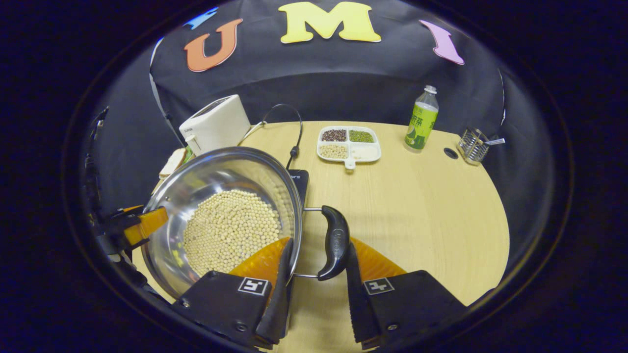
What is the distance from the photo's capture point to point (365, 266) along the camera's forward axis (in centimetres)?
8.7

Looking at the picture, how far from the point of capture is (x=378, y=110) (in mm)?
555

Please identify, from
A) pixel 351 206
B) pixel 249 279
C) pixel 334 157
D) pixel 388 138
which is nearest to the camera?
pixel 249 279

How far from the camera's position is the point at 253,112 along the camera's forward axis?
1.933ft

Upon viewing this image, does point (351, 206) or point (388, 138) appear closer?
point (351, 206)

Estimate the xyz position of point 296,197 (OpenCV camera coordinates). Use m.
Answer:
(-0.017, 0.018, 0.146)

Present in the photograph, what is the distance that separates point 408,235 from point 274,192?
24.2 cm

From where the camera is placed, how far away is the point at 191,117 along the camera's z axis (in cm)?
31.8

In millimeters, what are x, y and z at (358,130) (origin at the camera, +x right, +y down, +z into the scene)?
(130, -169, 435)

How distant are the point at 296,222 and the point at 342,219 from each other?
4.0 centimetres

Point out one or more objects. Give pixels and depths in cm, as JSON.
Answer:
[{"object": "tabletop", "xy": [417, 196], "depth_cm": 28.3}]

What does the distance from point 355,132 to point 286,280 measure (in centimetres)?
43.8

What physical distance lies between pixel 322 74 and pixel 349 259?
2.034ft

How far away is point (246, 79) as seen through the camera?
1.501 ft

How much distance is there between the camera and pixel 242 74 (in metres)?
0.435

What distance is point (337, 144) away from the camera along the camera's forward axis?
393 mm

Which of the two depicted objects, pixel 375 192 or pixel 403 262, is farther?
pixel 375 192

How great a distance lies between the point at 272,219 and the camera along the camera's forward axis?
207 millimetres
